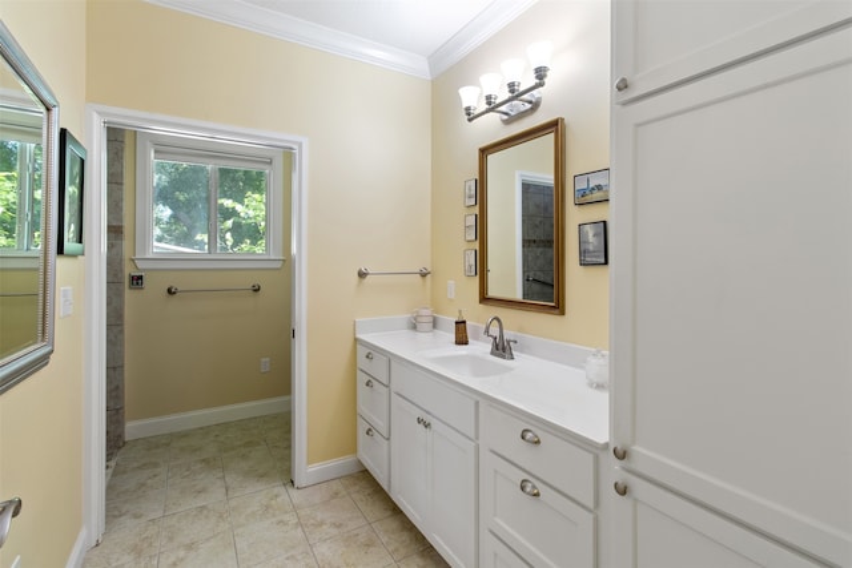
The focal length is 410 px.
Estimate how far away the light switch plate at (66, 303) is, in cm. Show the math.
Edges: (66, 286), (66, 317)
Real size ≈ 11.9 cm
Size in pixels = 317 − 286 = 31 px
Depth = focal length × real size / size in pixels = 410 × 11.9 / 31 = 157.4 cm
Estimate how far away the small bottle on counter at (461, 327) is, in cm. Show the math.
Edges: (461, 310), (461, 345)
Real size ≈ 20.1 cm
Size in pixels = 345 − 310 = 35 px
Depth = focal length × real size / size in pixels = 410 × 20.1 / 35 = 235.5 cm
